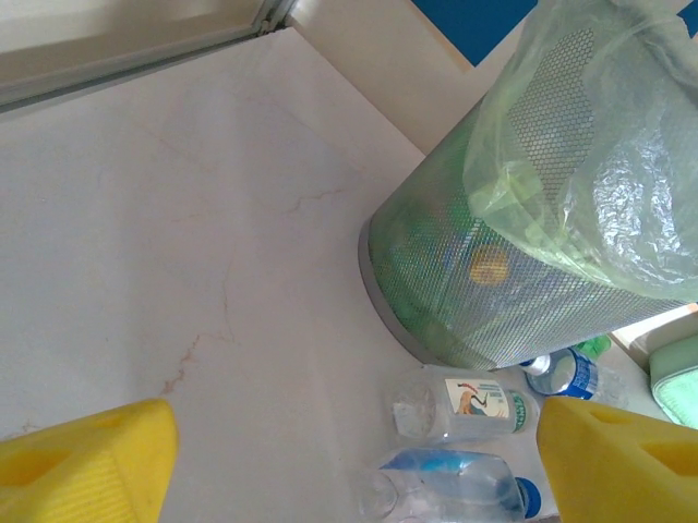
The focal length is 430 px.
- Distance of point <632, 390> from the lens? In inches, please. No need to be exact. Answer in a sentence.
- The distance between the camera and point <632, 390> comes out to 26 inches.
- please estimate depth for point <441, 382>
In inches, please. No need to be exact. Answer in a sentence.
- Point <441, 382> has a depth from the camera of 12 inches.
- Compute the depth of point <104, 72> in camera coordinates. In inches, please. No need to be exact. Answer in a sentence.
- Relative to the camera, point <104, 72> sits at a depth of 14 inches.
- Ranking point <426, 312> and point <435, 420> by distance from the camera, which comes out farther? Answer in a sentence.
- Of point <426, 312> and point <435, 420>, the camera is farther from point <426, 312>.
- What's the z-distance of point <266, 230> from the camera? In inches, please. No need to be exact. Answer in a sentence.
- Looking through the camera, point <266, 230> is about 15 inches away.
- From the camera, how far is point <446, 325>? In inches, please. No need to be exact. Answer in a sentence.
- The camera is separated from point <446, 325> by 14 inches.
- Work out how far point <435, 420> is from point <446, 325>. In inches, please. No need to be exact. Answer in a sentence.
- Measured in 3D, the distance from point <435, 420> to point <446, 325> is 3 inches.
